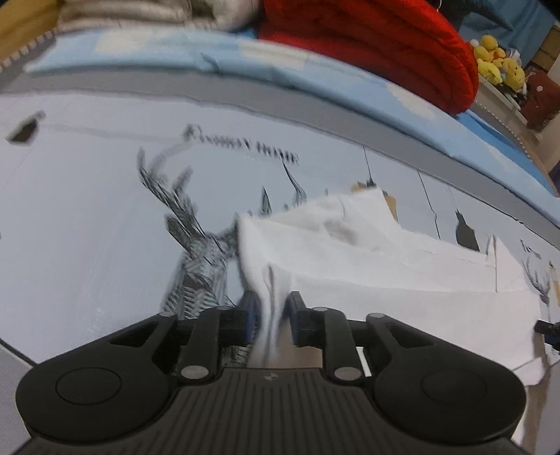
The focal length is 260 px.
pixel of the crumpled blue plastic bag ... not found
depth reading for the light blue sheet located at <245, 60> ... 0.34 m
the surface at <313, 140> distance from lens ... 0.30 m
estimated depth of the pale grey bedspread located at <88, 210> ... 0.19 m
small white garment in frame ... yes
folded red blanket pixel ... <385, 46>
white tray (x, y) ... not found
